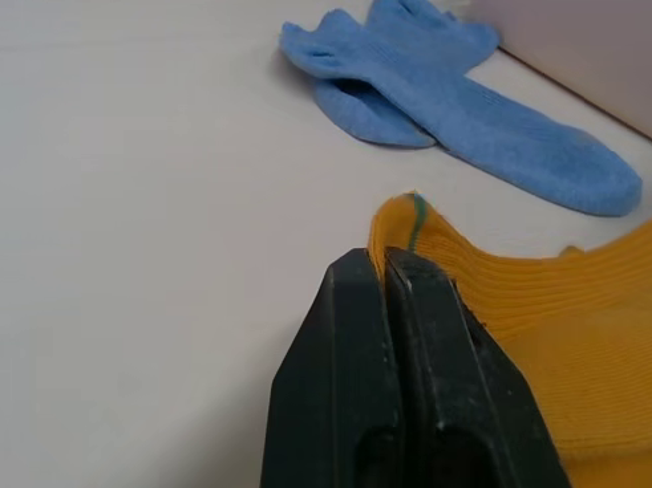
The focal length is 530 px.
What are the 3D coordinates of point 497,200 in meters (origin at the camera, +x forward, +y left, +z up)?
(0.256, -0.083, 0.021)

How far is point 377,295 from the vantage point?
74 millimetres

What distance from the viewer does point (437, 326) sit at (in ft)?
0.221

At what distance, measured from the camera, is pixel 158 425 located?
142mm

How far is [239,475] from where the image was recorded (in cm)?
13.8

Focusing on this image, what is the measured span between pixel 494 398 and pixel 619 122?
0.371 metres

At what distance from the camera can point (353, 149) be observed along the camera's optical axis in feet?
0.840

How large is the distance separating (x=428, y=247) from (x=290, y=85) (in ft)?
0.574

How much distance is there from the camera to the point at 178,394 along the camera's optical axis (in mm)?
149

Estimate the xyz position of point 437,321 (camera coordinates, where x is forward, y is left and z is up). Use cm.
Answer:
(6.8, -1.4, -1.0)

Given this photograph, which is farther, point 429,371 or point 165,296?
point 165,296

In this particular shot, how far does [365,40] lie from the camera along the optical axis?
1.065 feet

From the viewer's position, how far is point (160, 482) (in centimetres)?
13.2

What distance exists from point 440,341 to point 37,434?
114 millimetres

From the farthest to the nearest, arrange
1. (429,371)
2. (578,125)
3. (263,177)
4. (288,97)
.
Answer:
(578,125) > (288,97) > (263,177) > (429,371)

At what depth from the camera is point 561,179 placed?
0.277 m

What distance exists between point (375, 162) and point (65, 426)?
170mm

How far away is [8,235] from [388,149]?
0.554 feet

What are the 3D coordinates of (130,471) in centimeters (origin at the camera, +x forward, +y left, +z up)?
(13.2, 4.8, -5.6)

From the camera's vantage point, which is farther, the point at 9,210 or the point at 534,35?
the point at 534,35

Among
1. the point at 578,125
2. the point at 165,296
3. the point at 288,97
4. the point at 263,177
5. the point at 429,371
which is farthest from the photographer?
the point at 578,125

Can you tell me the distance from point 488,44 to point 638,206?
17.4 cm

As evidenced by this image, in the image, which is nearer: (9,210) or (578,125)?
(9,210)
